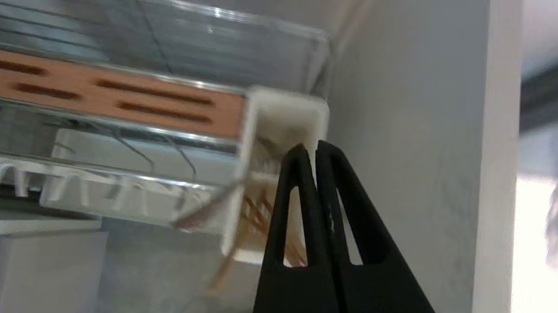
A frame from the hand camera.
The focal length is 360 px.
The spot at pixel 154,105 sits 36.6cm from the camera.
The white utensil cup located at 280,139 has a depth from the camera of 39.3cm.
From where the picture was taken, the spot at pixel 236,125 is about 36.5cm away.
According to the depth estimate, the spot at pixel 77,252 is 64.7cm from the camera.
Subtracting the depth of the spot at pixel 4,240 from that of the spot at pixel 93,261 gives 27.6cm.
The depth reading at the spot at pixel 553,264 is 98.8cm.
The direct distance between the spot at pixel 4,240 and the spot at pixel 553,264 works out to 126.3cm.
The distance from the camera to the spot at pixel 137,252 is 88.7cm.
